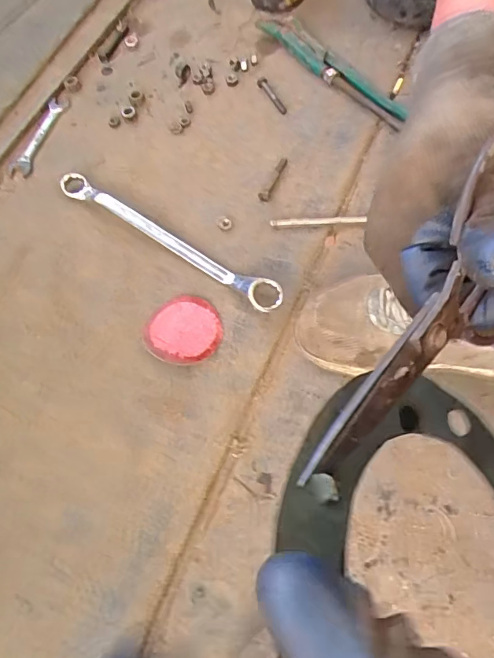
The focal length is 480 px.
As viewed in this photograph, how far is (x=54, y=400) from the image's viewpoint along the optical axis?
582 millimetres

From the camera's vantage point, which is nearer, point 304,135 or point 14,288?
point 14,288

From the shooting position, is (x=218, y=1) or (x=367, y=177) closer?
(x=367, y=177)

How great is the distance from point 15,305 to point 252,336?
322 millimetres

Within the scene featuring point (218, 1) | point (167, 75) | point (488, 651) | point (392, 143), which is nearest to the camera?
point (488, 651)

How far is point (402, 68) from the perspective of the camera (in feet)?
2.608

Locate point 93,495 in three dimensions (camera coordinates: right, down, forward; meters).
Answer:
(-0.171, 0.185, 0.534)

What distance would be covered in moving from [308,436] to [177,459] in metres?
0.413

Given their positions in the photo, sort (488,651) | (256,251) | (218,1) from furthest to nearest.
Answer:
(218,1) > (256,251) > (488,651)

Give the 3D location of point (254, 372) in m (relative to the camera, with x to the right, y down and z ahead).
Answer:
(0.009, 0.053, 0.587)

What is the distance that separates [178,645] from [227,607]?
0.195ft

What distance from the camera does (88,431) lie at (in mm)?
563

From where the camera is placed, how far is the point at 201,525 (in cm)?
52.1

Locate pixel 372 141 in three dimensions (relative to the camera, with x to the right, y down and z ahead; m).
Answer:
(0.189, -0.282, 0.721)

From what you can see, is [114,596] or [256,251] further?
[256,251]

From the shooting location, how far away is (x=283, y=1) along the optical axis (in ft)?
2.805

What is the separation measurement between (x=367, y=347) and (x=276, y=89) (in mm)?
501

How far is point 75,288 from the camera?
657mm

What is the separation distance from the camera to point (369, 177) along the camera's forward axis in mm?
697

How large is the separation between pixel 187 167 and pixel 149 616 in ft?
1.927

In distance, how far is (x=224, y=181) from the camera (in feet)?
2.352

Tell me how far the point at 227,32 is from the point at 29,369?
2.231ft

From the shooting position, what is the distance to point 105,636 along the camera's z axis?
48.2cm
